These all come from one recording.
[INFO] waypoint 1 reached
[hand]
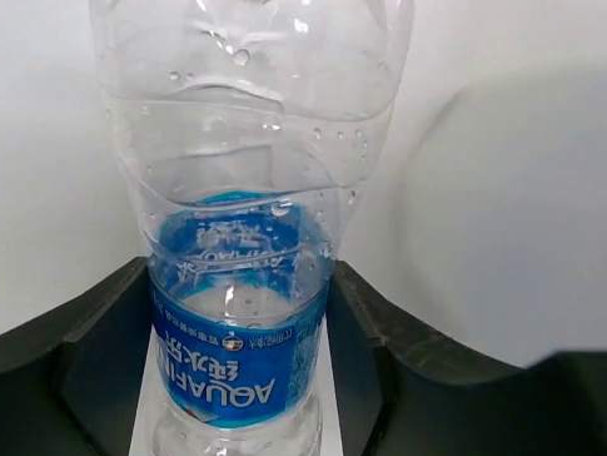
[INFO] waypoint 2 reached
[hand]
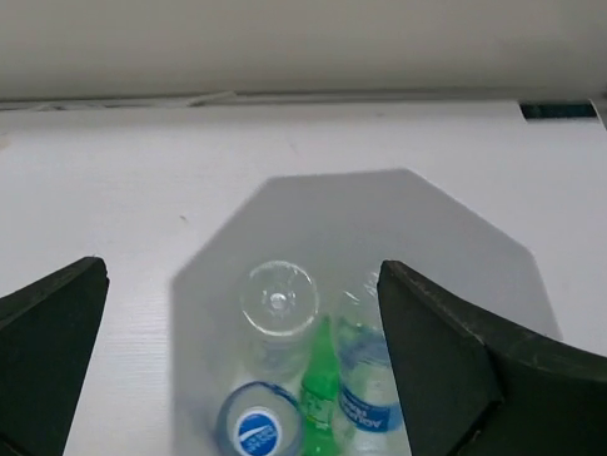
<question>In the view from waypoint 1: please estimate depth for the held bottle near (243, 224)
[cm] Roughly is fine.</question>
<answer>It's about 13 centimeters away.</answer>
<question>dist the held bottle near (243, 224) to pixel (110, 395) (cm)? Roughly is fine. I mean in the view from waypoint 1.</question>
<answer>About 5 centimeters.</answer>
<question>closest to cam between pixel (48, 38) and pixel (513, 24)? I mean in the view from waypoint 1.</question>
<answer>Pixel (48, 38) is nearer.</answer>
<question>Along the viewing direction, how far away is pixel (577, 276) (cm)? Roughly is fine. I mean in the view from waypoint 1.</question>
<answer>Roughly 38 centimeters from the viewpoint.</answer>
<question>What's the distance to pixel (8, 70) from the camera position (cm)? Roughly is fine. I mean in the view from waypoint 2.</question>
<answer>58 centimeters from the camera.</answer>
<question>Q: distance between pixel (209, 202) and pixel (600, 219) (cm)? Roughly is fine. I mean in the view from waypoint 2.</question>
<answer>Somewhere around 49 centimeters.</answer>
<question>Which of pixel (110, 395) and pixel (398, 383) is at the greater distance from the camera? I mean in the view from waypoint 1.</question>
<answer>That's pixel (110, 395).</answer>
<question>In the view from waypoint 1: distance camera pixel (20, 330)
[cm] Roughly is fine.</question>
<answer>Depth: 8 centimeters.</answer>
